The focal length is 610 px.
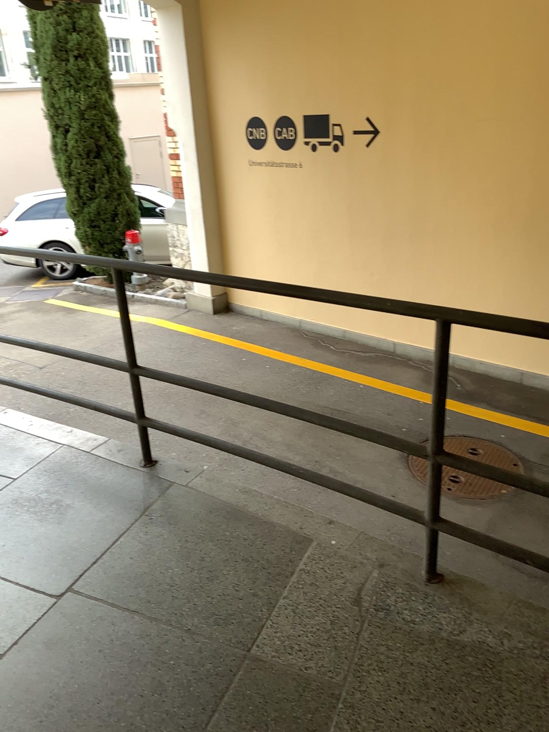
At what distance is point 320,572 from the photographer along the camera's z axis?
2.05 m

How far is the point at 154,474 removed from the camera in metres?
2.66

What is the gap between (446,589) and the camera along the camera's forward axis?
1.94m

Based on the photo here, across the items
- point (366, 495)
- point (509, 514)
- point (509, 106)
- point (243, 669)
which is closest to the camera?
point (243, 669)

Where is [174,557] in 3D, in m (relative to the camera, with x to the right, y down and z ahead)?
(-0.35, 0.71, 2.15)

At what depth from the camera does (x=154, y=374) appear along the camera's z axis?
8.07 feet

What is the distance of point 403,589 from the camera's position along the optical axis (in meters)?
1.95

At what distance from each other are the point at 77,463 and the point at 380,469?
219 cm

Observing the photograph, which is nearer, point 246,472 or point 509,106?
point 246,472

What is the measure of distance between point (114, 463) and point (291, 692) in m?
1.42

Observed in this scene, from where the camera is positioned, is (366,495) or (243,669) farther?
(366,495)

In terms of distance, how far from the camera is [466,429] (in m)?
4.62

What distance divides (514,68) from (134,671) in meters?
4.72

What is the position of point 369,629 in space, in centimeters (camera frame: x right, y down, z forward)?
(29, 81, 182)

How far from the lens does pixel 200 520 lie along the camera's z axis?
2.34 meters

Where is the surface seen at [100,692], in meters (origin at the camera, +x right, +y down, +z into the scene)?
(-0.48, 0.92, 1.68)

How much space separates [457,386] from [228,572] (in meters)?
3.36

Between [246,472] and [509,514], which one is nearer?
[246,472]

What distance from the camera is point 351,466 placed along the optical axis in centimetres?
424

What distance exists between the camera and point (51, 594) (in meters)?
2.02

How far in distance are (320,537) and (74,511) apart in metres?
0.99

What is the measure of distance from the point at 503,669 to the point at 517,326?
3.13 ft

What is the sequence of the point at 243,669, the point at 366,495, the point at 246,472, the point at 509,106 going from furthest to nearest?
1. the point at 509,106
2. the point at 246,472
3. the point at 366,495
4. the point at 243,669
